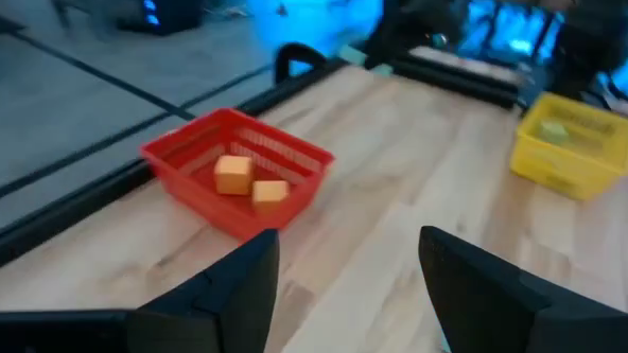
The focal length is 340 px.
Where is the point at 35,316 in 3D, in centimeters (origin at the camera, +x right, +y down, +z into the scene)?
(-2.9, 1.5, 3.6)

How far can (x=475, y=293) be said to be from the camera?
0.240 ft

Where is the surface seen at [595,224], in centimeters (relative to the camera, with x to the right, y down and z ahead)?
(30.7, 5.2, 36.6)

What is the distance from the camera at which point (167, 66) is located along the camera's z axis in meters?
2.624

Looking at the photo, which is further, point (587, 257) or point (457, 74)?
point (457, 74)

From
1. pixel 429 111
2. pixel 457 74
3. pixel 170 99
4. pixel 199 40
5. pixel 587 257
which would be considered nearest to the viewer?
pixel 587 257

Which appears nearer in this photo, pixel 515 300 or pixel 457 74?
pixel 515 300

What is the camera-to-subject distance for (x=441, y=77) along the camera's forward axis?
1.993 feet

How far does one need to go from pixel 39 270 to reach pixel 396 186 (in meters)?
0.344

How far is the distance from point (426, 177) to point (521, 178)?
12.2 centimetres

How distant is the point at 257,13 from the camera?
12.105ft

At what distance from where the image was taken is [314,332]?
0.254m

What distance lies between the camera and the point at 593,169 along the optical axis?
364 millimetres

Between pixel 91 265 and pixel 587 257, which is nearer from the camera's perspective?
pixel 91 265

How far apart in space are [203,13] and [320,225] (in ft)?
11.815

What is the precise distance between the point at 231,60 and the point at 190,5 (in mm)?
902

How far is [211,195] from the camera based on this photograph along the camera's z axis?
284mm

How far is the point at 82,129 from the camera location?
190.8 cm

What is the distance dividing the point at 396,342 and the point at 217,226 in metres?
0.185

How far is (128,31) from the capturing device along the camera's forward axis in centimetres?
313.8

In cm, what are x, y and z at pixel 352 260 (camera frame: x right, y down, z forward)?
(3.5, 7.6, 30.8)

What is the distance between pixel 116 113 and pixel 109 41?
1268 millimetres

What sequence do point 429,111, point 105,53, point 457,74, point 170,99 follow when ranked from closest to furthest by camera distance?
point 429,111 → point 457,74 → point 170,99 → point 105,53
